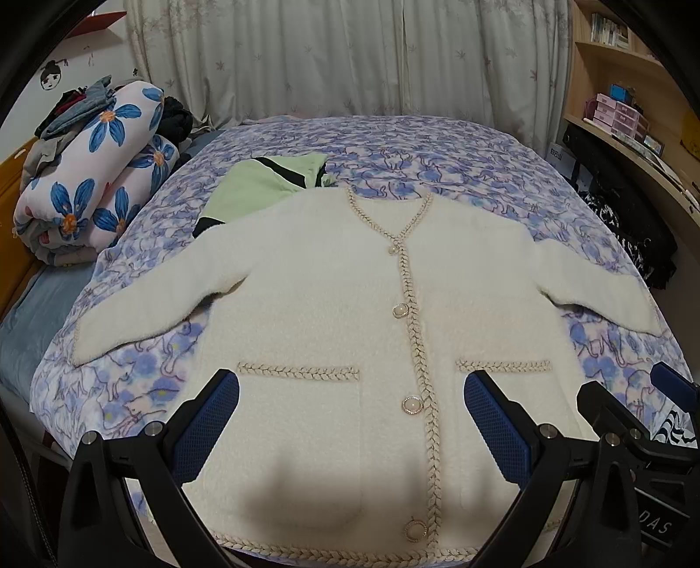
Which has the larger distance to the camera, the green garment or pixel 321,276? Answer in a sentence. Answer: Between pixel 321,276 and the green garment, the one that lies farther from the camera is the green garment.
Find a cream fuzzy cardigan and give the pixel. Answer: 332,306
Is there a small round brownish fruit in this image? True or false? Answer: False.
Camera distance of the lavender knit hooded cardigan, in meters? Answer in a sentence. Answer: I can't tell, because I don't see any lavender knit hooded cardigan.
